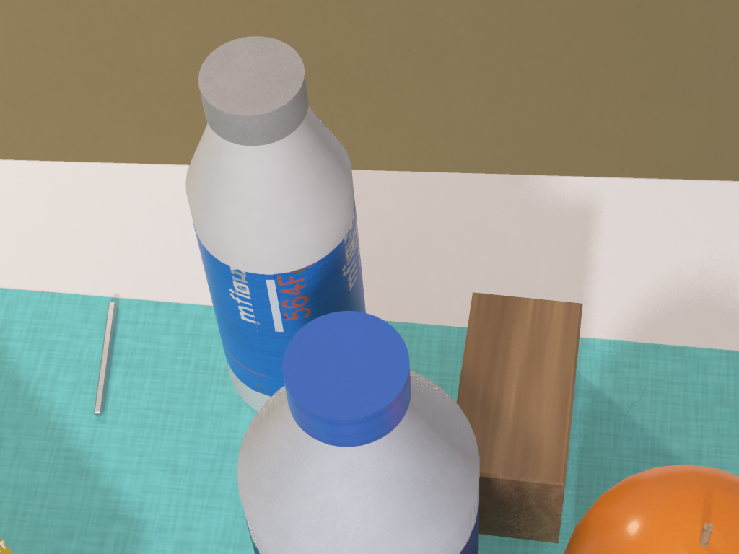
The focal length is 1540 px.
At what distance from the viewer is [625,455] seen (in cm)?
52.8

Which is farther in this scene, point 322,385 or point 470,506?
point 470,506

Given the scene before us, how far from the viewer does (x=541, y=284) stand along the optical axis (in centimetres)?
57.1

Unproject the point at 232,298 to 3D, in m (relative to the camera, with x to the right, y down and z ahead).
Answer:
(-0.043, 0.007, 0.487)

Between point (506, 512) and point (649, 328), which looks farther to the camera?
point (649, 328)

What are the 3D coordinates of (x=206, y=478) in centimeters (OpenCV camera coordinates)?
(-5.6, 7.0, 53.1)

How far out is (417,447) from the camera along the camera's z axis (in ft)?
1.239

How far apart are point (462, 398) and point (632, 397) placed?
78mm

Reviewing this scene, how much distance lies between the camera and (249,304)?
0.484 metres

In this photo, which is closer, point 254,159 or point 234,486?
point 254,159

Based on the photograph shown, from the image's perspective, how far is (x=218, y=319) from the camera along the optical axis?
0.514 metres

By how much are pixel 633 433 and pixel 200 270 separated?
0.566 ft

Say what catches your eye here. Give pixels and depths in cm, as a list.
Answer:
- bottle (269,210): 45.0 cm

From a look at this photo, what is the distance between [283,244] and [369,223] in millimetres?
137

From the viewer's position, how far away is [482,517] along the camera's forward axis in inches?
19.79

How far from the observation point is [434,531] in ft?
1.265

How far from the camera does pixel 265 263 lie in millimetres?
464

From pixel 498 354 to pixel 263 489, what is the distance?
0.137 meters
